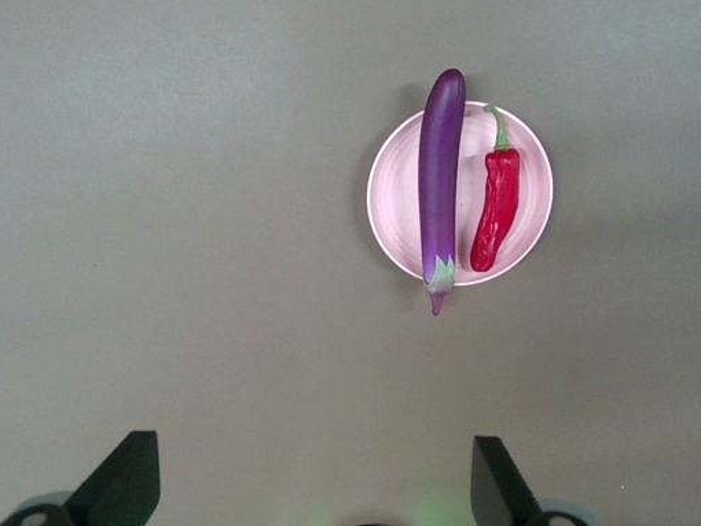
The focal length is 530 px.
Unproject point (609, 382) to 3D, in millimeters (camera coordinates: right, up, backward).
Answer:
(318, -147, -650)

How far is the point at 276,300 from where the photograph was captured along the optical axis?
0.63m

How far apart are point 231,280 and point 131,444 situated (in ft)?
1.62

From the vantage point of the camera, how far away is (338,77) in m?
0.56

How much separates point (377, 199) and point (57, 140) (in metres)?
0.36

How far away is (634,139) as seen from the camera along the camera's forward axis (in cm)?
57.7

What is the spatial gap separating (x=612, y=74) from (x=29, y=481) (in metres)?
0.87

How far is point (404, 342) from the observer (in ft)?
2.11

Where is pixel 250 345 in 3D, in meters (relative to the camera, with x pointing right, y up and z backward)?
(-0.121, -0.100, -0.646)

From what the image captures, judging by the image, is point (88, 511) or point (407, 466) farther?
point (407, 466)

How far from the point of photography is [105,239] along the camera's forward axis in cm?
61.4

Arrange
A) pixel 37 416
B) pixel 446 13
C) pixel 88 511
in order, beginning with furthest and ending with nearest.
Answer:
pixel 37 416, pixel 446 13, pixel 88 511

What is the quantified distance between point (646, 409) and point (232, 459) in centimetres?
52.8

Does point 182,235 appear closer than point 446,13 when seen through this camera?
No

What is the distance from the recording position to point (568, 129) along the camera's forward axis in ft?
1.89

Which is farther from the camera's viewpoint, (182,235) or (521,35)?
(182,235)

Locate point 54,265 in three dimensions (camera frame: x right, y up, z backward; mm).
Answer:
(-350, -3, -623)

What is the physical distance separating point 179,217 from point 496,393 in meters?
0.43

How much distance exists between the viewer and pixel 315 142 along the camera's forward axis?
0.58 meters

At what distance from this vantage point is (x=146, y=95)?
1.875ft

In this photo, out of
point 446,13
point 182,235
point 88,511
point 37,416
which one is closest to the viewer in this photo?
point 88,511

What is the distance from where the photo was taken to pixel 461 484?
688mm

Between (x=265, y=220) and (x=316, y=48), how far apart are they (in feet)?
0.63
